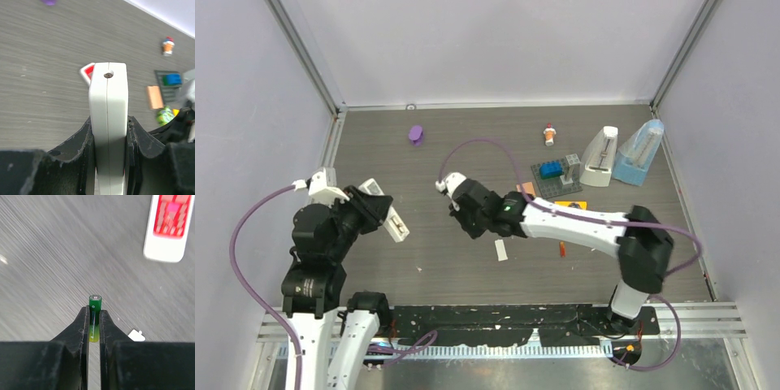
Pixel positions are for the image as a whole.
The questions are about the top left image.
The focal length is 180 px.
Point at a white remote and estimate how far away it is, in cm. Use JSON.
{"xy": [107, 94], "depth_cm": 8.7}
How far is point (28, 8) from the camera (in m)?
0.443
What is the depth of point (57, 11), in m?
0.487
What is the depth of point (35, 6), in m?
0.453
